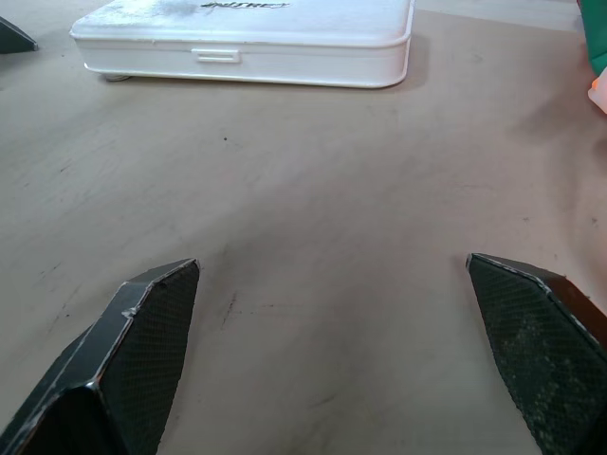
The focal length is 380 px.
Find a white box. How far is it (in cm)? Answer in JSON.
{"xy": [248, 39], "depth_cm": 17.7}
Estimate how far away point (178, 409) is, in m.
0.086
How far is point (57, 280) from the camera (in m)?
0.119
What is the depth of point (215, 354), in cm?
9.8
